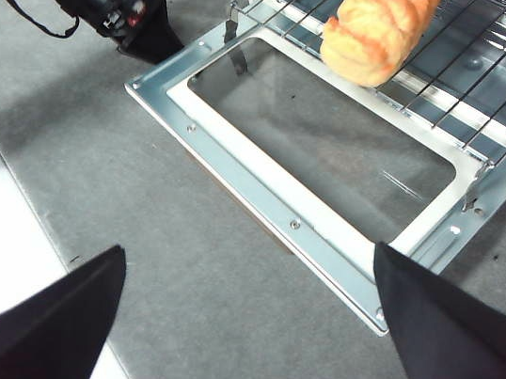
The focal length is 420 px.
As viewed by the camera, the bread sits, relative to the gripper fingers, on the right.
The displacement taking the oven seen at [342, 166] to the bread seen at [383, 20], expressed in the camera's left/right, up/down and forward/back, is 0.7 centimeters right, 9.7 centimeters up and 8.5 centimeters back.
